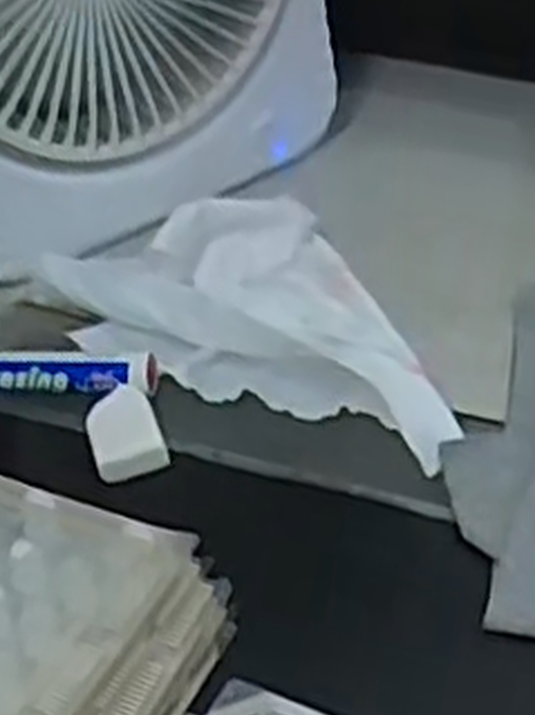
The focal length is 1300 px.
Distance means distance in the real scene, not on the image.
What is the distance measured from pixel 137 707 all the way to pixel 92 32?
0.929 feet

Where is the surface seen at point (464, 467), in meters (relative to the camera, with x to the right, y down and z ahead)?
(0.067, 0.038, 0.445)

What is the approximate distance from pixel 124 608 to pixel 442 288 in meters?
0.231

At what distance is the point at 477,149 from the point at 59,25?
0.689ft

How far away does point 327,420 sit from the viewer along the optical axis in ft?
1.559

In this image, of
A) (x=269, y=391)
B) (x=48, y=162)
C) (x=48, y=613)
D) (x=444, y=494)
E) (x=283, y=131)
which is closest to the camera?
(x=48, y=613)

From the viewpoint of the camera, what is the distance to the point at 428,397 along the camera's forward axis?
46.7 cm

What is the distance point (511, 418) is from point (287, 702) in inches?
6.36

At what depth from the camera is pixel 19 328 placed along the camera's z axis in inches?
21.93

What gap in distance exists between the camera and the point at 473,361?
49.5 cm

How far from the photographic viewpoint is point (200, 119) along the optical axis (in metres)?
0.573

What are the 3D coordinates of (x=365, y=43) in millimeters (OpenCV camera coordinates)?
(51, -162, 687)

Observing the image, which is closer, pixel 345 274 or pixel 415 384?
pixel 415 384

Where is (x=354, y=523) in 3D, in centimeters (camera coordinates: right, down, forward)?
(3.0, 5.7, 44.2)

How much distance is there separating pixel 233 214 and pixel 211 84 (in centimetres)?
6.9

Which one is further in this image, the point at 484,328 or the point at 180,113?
the point at 180,113

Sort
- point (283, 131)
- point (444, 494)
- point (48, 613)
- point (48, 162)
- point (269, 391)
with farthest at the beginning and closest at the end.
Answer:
point (283, 131) > point (48, 162) > point (269, 391) > point (444, 494) > point (48, 613)

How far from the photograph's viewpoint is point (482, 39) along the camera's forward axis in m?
0.656

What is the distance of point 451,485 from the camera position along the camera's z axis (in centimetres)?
44.1

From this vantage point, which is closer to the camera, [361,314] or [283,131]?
[361,314]

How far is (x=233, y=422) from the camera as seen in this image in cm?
48.3

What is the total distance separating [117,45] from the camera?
0.538 meters

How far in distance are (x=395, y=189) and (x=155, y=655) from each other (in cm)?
28.6
